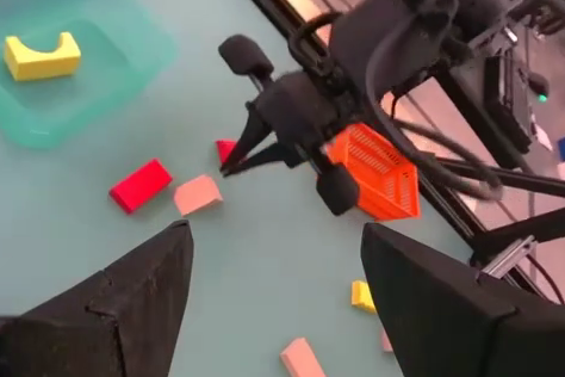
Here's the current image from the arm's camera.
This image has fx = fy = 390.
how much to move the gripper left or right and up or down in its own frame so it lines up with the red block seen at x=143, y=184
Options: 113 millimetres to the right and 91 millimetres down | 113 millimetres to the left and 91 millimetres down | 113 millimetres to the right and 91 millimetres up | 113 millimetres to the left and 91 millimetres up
113 millimetres to the left and 91 millimetres down

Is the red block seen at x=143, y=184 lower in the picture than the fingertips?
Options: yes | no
no

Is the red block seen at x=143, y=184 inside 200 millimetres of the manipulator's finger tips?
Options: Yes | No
No

